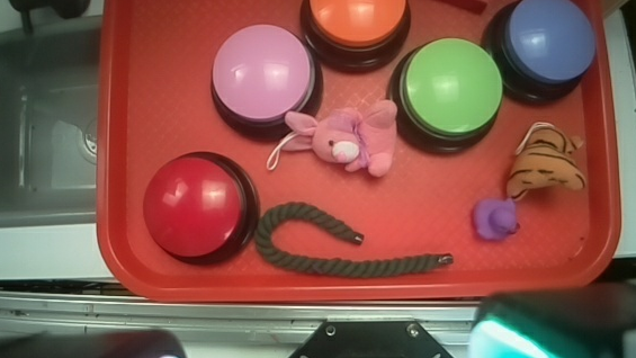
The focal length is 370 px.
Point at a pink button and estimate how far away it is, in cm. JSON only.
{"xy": [263, 71], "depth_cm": 25.7}
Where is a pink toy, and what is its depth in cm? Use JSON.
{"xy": [350, 137], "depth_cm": 26.2}
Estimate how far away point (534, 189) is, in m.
0.294
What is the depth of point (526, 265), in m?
0.291
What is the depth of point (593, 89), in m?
0.288
